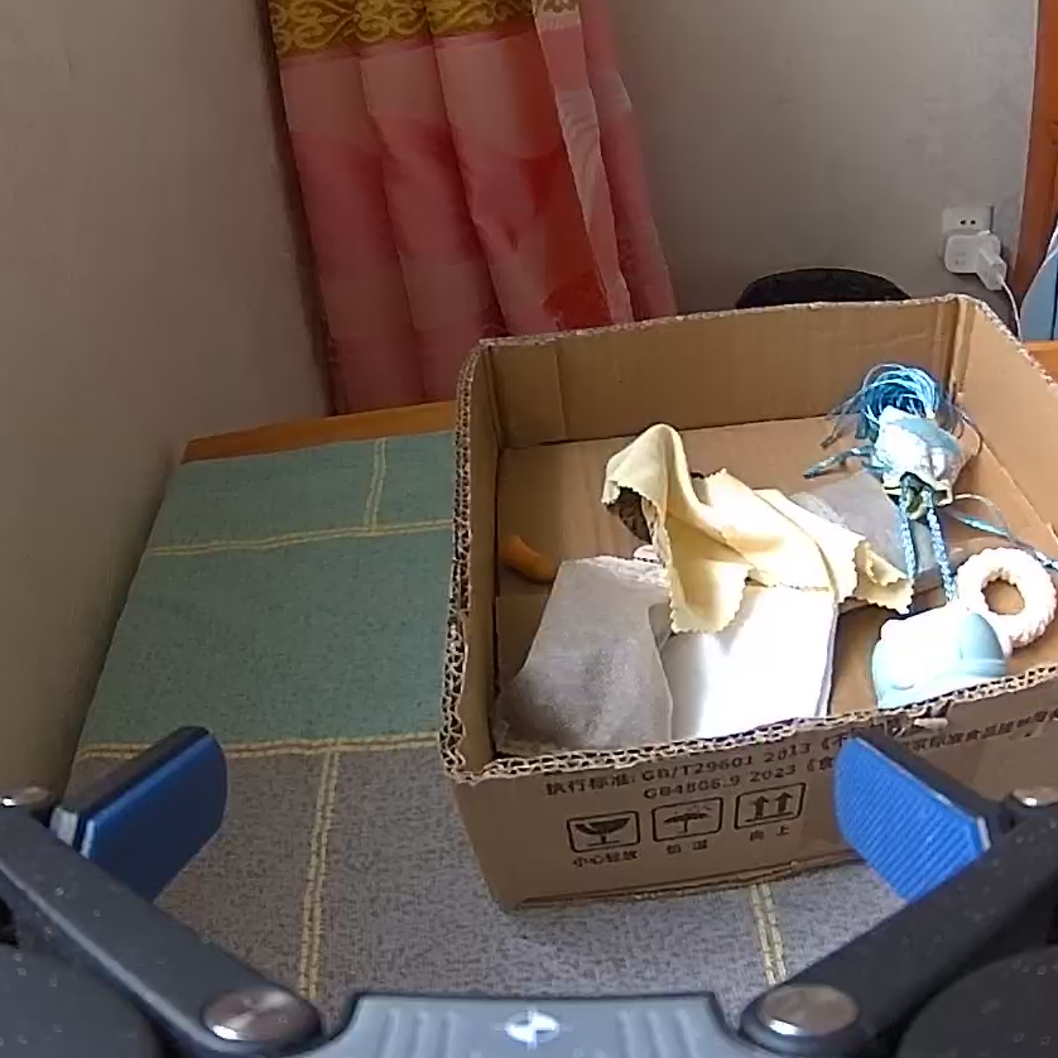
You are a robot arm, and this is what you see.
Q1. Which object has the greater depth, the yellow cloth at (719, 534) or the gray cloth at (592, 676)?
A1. the yellow cloth

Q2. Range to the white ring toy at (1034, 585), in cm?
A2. roughly 32.1cm

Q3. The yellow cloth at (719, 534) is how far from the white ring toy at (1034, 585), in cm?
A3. roughly 12.6cm

